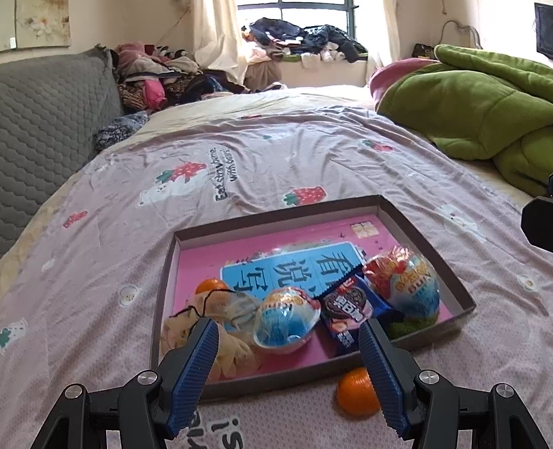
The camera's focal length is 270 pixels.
[request] Which would the camera see as farther away: the point at x=347, y=309 or the spot at pixel x=455, y=436? Return JSON.
[reply] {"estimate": "point at x=347, y=309"}
[request] hey which is further back, the spot at pixel x=343, y=128 or the point at x=229, y=347
Return JSON.
[reply] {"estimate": "spot at pixel x=343, y=128"}
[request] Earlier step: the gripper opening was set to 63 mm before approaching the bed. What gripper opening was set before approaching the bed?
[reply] 63 mm
[request] Distance between the spot at pixel x=390, y=101 and the point at x=347, y=309 please
(Unit: centimeters) Return JSON.
[reply] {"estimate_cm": 73.9}
[request] I want to know how far the shallow brown box at x=278, y=216 is from the camera. (Unit: centimeters) Return JSON.
[reply] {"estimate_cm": 37.6}
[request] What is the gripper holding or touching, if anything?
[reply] It doesn't appear to be holding anything
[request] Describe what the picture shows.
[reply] A bed with a strawberry-patterned sheet holds a dark-sided box with a pink base containing several packets, with an orange round object beside it, a green blanket to the right and piles of clothes in the background.
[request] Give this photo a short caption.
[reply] A shallow box of wrapped items sits on a bed in front of a robot gripper.
